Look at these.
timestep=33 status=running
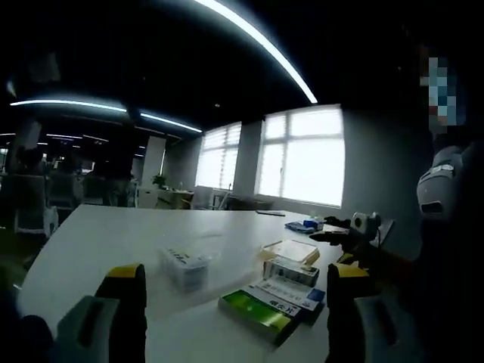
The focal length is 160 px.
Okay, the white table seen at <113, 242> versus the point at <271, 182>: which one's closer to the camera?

the white table seen at <113, 242>

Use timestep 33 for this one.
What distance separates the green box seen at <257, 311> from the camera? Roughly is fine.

roughly 0.2m

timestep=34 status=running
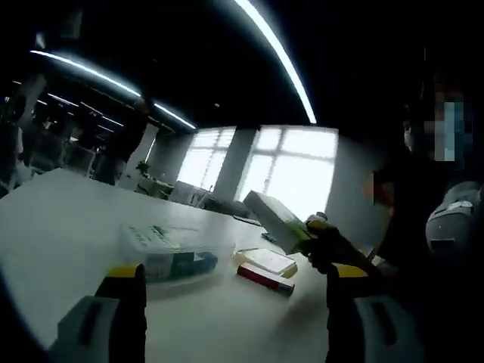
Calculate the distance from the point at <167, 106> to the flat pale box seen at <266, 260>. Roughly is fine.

roughly 5.1m

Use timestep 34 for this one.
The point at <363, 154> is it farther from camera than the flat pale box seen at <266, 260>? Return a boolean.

true

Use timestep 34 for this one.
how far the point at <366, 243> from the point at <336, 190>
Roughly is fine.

roughly 1.0m

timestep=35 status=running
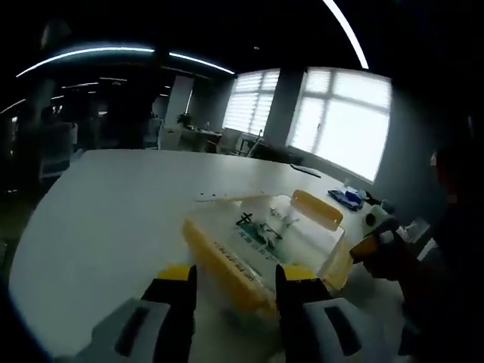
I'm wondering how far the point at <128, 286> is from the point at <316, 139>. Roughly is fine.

roughly 2.8m

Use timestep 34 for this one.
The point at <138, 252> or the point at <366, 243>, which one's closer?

the point at <138, 252>

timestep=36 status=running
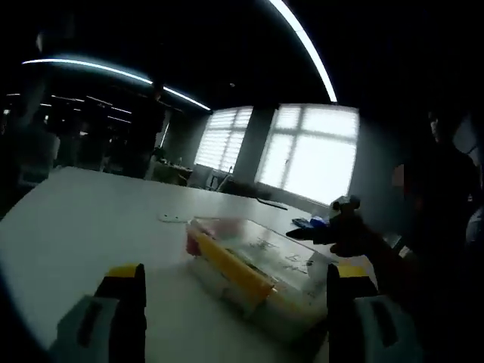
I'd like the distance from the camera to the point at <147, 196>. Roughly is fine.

roughly 0.6m

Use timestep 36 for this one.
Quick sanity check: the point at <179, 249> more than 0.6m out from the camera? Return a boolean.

false

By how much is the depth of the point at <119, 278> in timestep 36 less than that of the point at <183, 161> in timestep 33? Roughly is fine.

5.4m

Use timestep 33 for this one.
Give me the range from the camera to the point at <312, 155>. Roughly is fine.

roughly 2.5m

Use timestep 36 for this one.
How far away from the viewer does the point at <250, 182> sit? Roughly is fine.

roughly 3.2m

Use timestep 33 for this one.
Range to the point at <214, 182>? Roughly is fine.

roughly 4.3m

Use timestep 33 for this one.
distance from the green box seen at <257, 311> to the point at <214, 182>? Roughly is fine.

roughly 4.2m

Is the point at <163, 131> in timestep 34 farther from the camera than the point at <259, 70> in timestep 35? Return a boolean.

true

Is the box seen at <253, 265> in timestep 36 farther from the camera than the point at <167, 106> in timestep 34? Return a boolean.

false

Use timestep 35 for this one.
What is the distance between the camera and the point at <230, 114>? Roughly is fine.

roughly 4.2m

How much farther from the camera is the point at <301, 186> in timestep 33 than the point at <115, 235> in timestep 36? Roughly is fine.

2.4m

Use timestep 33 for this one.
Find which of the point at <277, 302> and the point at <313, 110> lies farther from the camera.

the point at <313, 110>

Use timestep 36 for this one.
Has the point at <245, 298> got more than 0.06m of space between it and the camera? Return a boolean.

true

